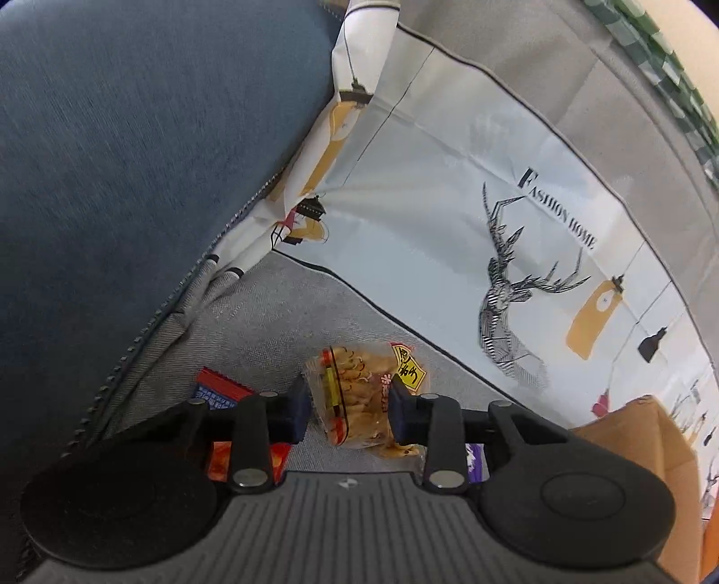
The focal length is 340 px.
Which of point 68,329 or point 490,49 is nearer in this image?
point 68,329

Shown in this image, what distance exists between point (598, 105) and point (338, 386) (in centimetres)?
41.1

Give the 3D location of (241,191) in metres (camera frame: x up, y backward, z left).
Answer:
(0.067, -0.191, 0.066)

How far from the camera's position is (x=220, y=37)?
0.352ft

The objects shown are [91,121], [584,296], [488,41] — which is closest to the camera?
[91,121]

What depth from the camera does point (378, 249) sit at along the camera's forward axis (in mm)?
317

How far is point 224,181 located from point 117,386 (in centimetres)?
11.9

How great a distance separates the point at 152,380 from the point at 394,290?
0.689 ft

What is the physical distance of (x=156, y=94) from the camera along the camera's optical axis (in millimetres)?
82

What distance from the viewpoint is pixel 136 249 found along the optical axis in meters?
0.104

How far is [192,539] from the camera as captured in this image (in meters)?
0.040

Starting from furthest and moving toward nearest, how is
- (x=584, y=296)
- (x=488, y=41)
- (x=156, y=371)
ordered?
(x=584, y=296) > (x=488, y=41) > (x=156, y=371)

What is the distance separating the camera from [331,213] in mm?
321

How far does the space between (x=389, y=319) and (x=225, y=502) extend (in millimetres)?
228

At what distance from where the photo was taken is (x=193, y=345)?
0.185 metres

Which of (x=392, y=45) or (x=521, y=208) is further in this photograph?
(x=521, y=208)

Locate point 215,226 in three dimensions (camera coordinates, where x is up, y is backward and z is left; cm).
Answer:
(4.3, -18.1, 7.8)

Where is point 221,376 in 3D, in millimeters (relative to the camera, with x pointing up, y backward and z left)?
(-44, -180, 74)

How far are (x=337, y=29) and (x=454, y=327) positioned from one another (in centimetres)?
29.4

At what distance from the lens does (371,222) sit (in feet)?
1.079

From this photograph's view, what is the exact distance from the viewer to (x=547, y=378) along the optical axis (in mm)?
348

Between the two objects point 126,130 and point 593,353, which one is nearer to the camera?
point 126,130

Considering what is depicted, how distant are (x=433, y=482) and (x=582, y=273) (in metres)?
0.411
